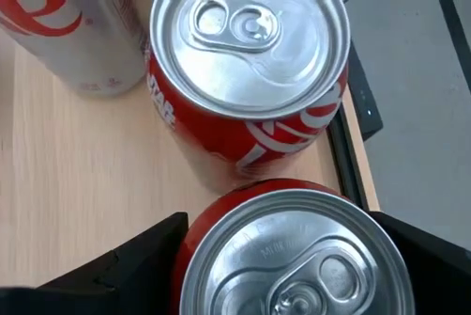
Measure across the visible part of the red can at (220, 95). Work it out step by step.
Physical span ≈ 5.4 cm
Opposite edges: (151, 95), (341, 95)
Apparent span = 341 - 151 = 190 px
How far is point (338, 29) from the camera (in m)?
0.083
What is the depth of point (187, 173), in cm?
19.9
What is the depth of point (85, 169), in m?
0.194
